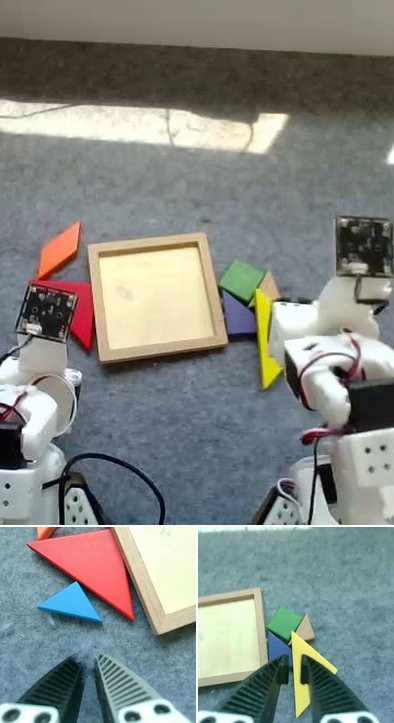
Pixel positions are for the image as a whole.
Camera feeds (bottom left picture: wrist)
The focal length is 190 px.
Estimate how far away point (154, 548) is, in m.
0.134
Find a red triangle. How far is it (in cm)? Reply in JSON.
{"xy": [94, 563], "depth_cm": 13.3}
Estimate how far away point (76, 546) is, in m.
0.136
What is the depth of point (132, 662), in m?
0.132
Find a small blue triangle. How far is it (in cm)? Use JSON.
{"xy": [70, 602], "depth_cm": 13.2}
